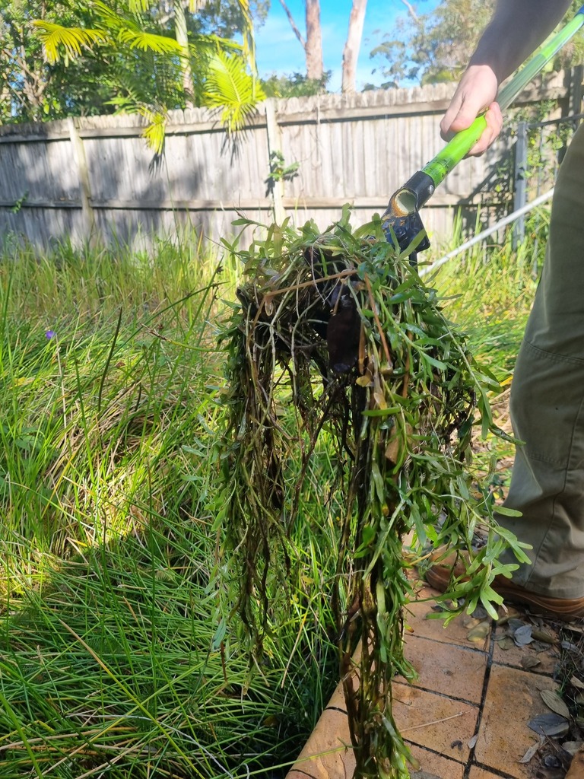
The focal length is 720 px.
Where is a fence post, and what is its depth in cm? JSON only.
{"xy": [520, 181], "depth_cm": 417.4}
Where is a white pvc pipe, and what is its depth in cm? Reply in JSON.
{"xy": [487, 232], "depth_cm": 363.2}
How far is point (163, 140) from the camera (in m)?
5.99
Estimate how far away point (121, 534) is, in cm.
214.2
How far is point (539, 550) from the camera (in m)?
1.99
